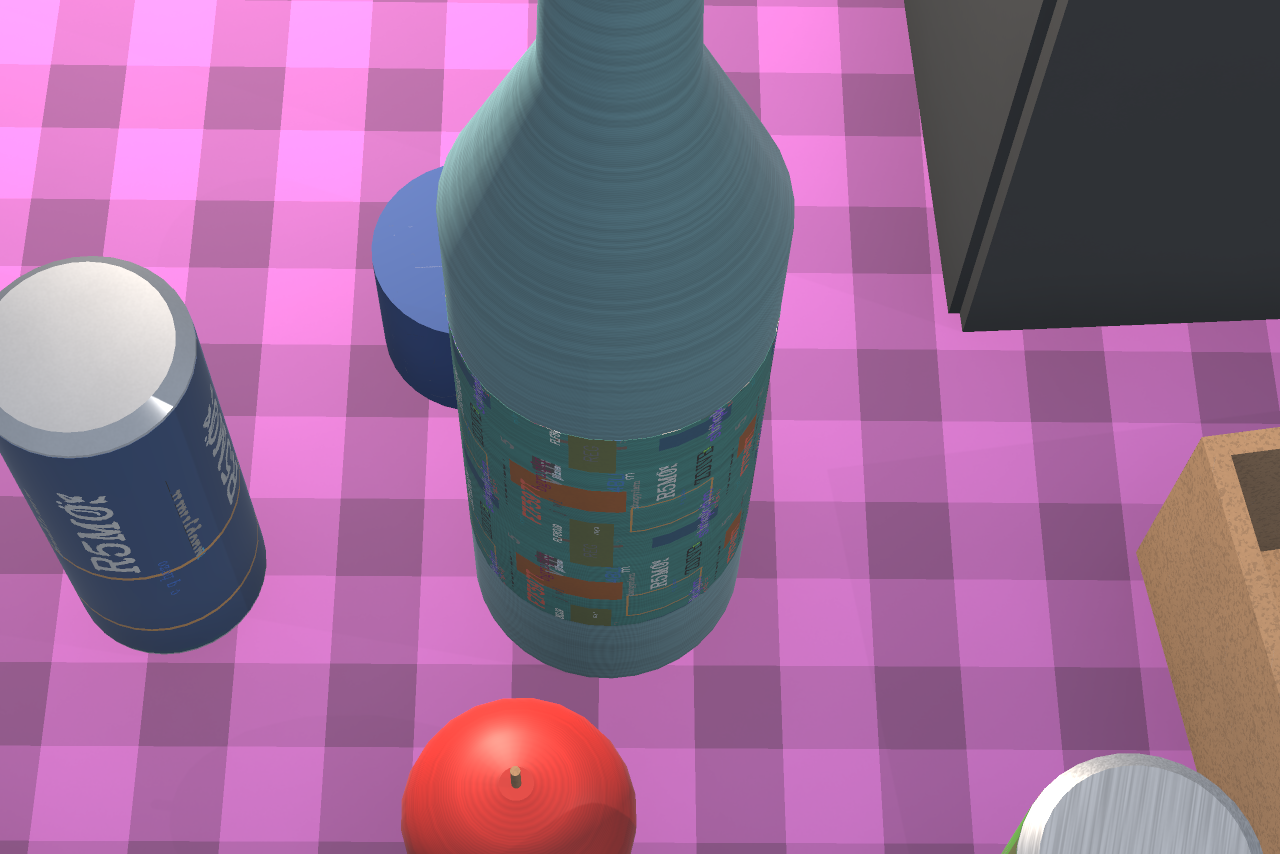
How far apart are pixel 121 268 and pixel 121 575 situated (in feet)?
0.288

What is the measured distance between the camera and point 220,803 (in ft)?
1.932

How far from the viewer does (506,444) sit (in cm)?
49.5

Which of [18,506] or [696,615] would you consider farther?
[18,506]

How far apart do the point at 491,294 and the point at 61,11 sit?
32.7 cm

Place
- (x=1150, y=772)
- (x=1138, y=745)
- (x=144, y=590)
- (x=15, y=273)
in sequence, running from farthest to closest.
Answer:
1. (x=15, y=273)
2. (x=1138, y=745)
3. (x=144, y=590)
4. (x=1150, y=772)

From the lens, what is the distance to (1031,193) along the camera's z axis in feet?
1.943

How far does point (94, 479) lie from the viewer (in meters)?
0.503

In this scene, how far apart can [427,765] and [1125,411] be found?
242mm

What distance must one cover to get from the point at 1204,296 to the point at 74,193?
34.8cm

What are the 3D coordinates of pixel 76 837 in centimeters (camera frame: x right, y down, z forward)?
(-15.2, 11.1, 58.4)

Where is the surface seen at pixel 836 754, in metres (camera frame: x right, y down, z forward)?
(0.054, 0.091, 0.599)

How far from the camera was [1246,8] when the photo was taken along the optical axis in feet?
1.717

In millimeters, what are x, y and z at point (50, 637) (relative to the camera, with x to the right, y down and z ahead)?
(-166, 59, 609)

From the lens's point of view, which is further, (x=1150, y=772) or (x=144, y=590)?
(x=144, y=590)

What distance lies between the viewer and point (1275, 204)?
605mm

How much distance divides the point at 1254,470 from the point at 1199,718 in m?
0.072

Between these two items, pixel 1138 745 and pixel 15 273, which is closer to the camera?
pixel 1138 745

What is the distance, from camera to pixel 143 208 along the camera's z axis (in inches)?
26.53

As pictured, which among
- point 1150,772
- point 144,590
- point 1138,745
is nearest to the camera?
point 1150,772

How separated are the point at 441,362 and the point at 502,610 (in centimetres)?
7.5

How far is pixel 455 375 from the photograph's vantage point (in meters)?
0.506

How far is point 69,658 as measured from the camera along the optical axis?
0.607m
